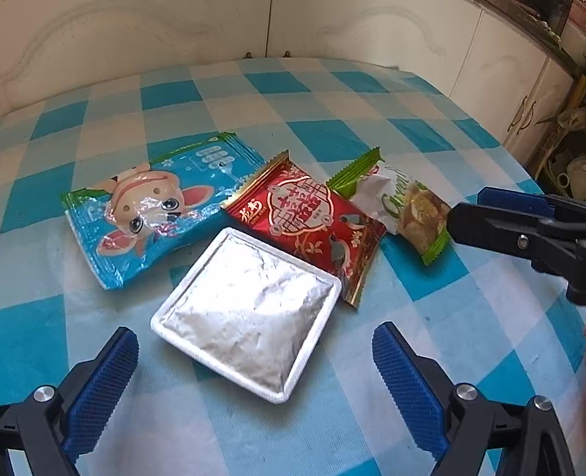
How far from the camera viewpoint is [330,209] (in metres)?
0.15

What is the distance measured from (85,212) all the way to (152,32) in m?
0.24

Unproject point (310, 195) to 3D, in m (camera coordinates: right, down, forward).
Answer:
(0.009, -0.022, 0.158)

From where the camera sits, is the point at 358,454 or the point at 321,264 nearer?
the point at 358,454

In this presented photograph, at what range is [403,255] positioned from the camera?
171 mm

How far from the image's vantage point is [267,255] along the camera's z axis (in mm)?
141

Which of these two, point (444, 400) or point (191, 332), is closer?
point (444, 400)

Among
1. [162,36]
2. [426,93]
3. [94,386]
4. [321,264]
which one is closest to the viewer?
[94,386]

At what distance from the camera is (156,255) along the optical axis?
131mm

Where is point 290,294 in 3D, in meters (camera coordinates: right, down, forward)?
(-0.001, 0.024, 0.131)

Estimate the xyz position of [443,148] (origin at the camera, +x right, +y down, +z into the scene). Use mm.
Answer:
(149, -86, 267)

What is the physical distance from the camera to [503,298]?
165 millimetres

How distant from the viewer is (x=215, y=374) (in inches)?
4.45

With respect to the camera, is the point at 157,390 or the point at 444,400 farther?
the point at 157,390

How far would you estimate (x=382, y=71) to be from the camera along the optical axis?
14.87 inches

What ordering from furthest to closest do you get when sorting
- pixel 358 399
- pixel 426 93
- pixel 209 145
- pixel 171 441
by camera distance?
pixel 426 93
pixel 209 145
pixel 358 399
pixel 171 441

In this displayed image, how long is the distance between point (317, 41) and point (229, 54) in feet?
0.39

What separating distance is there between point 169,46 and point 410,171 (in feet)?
0.93

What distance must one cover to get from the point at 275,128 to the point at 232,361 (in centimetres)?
18.1

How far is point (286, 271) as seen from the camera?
0.14 m

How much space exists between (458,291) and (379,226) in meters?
0.06

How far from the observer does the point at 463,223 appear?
0.12 meters

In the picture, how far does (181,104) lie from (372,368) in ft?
0.82
